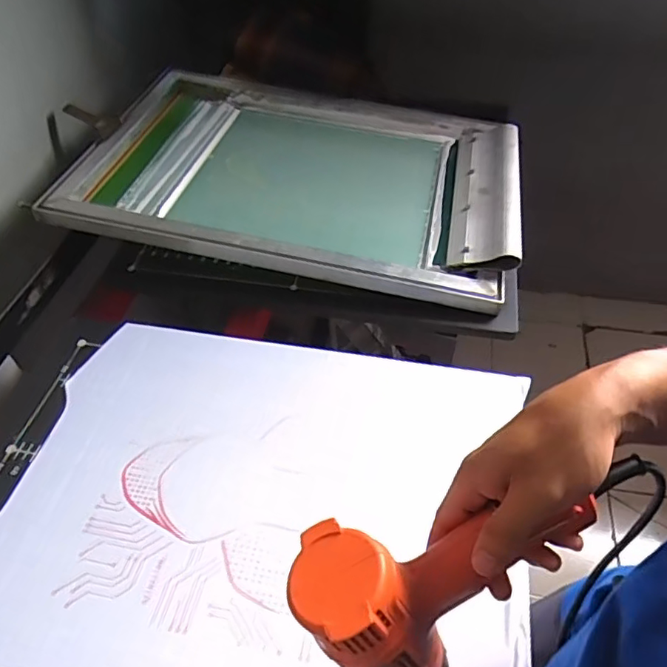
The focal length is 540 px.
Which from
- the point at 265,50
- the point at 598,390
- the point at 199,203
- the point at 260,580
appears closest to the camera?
the point at 598,390

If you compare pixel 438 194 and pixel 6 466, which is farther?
pixel 438 194

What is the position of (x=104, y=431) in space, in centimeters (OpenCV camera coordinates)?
(-26.4, 11.3, 62.2)

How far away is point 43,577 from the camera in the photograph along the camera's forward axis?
0.516m

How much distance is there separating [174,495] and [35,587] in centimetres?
14.6

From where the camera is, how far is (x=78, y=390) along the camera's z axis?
2.154ft

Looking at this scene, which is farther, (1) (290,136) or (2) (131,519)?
(1) (290,136)

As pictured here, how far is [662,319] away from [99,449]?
7.116ft

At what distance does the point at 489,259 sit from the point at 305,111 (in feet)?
1.780

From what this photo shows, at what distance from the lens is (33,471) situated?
0.592 metres

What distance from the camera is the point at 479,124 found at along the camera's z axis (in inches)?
39.94

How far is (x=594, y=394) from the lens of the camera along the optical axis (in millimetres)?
306

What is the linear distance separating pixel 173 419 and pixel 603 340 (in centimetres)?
180.3

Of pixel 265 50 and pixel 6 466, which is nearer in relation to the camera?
pixel 6 466

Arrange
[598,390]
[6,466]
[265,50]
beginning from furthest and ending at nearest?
[265,50]
[6,466]
[598,390]

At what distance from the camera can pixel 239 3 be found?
4.054 feet

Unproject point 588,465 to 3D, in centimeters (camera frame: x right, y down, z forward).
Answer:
(13.7, 7.1, 29.0)

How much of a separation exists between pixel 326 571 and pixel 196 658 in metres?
0.247

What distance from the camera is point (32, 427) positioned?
633 mm

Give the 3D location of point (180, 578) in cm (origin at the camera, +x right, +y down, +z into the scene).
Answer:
(-14.6, 23.3, 51.3)

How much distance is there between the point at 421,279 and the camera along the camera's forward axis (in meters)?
0.730

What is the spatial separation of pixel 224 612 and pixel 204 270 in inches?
18.61

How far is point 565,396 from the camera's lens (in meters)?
0.311
